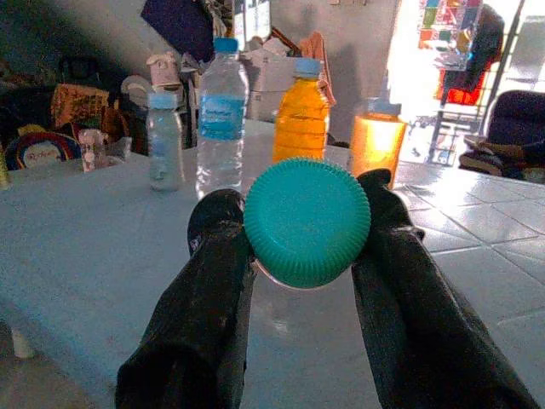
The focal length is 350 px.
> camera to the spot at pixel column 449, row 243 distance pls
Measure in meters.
0.431 m.
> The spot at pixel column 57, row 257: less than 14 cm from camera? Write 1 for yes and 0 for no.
0
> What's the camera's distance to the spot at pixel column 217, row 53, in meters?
0.416 m.
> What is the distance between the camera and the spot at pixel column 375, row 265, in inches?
3.0 in.
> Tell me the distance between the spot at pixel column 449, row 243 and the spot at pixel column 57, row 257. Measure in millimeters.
443 mm.
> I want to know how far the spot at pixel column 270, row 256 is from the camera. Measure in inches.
3.2 in.
